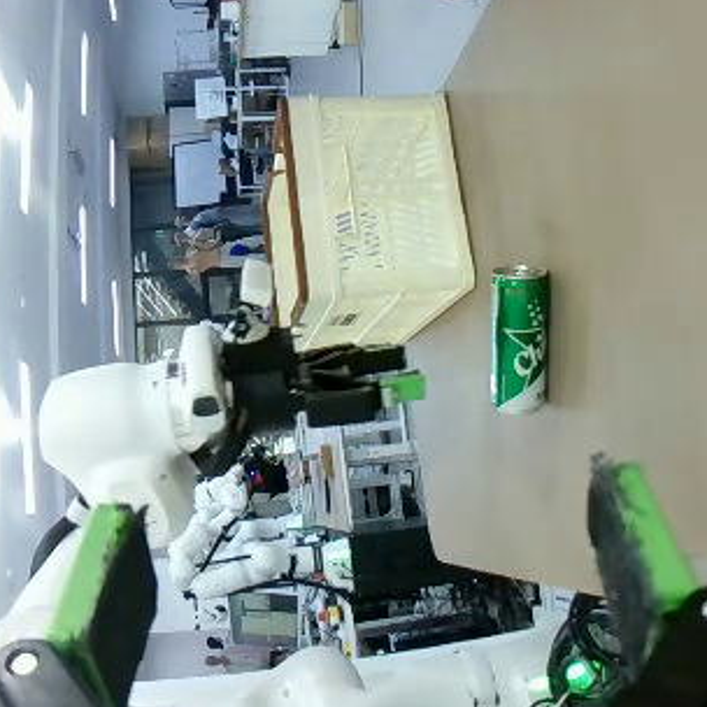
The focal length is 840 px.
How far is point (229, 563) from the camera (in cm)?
306.5
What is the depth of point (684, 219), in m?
0.532
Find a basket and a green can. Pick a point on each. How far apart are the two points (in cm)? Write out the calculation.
Basket: pixel (366, 222), depth ≈ 95.5 cm
Green can: pixel (522, 287), depth ≈ 76.3 cm
Difference in the image plane ≈ 16.2 cm
Depth difference = 95.5 - 76.3 = 19.2 cm
Total distance = √(difference in the image plane² + depth difference²) = √(16.2² + 19.2²) = 25.1 cm
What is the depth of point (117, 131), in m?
5.196
